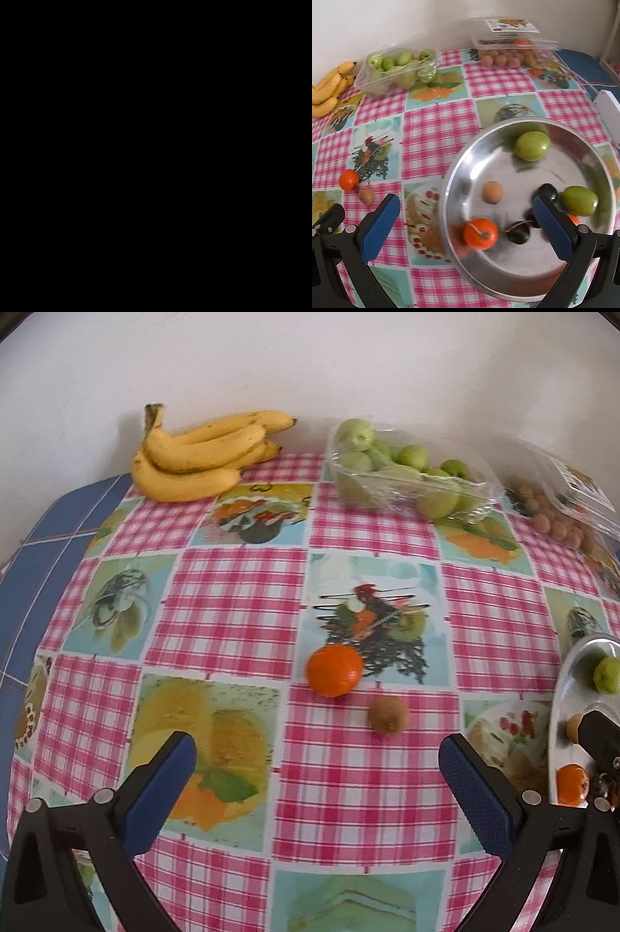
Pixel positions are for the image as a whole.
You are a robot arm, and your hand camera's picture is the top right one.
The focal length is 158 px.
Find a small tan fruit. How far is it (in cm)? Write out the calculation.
Position in the image: (492, 191)
Endpoints: (492, 180), (492, 203)
Apparent size = 203 - 180 = 23 px
True size ~ 2.7 cm
Distance = focal length * true size / apparent size = 158 * 2.7 / 23 = 18.5 cm
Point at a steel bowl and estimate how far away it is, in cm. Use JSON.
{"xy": [466, 158], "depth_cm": 18.9}
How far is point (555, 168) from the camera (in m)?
0.198
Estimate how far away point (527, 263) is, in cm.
14.8
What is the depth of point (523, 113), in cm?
24.2
